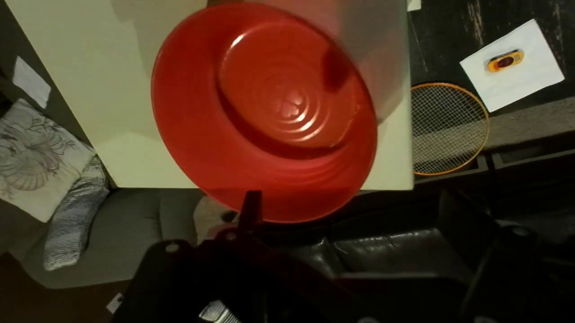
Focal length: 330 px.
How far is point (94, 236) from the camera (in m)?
1.43
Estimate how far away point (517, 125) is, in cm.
128.2
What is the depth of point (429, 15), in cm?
79.4
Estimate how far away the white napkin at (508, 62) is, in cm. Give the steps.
True size ≈ 16.2 cm
Edges: (496, 40), (527, 95)
Size in pixels = √((527 - 496)² + (95 - 40)²) = 63 px
Depth = focal length × true size / size in pixels = 330 × 16.2 / 63 = 84.9 cm
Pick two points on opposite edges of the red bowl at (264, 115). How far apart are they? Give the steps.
True size ≈ 11.9 cm
Edges: (159, 51), (368, 173)
Size in pixels = √((368 - 159)² + (173 - 51)²) = 242 px
